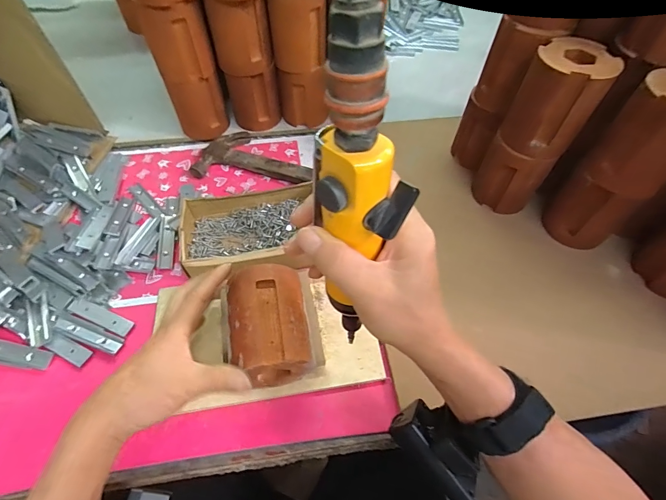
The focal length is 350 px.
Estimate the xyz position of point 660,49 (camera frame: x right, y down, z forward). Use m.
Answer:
(0.310, -0.190, 0.334)

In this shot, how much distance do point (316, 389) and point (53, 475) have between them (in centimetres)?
21.3

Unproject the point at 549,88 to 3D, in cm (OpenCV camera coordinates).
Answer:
(21.8, -16.3, 35.5)

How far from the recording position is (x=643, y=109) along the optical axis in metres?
0.328

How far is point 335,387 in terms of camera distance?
1.202 ft

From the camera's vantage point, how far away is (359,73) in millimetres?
135

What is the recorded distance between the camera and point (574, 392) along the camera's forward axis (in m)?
0.424

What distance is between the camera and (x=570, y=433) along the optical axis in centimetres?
24.5

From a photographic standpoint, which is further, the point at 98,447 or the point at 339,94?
the point at 98,447

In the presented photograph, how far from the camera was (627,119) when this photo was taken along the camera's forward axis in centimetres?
34.8

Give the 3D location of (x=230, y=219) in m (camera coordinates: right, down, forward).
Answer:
(-0.140, -0.041, 0.484)

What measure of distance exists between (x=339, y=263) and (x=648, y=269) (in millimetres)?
439

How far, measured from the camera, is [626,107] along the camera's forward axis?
0.348 metres

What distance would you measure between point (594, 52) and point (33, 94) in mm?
712

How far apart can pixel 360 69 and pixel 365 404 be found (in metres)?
0.322

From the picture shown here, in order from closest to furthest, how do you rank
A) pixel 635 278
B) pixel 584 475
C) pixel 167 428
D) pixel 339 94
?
1. pixel 339 94
2. pixel 584 475
3. pixel 167 428
4. pixel 635 278

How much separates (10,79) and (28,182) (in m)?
0.151

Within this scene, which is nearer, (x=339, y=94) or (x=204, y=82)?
(x=339, y=94)

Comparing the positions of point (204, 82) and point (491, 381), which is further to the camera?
point (204, 82)

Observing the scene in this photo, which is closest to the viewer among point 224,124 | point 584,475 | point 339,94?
point 339,94

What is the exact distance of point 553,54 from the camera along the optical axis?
1.160ft

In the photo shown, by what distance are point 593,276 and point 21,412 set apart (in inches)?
25.59

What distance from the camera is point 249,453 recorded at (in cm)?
33.9
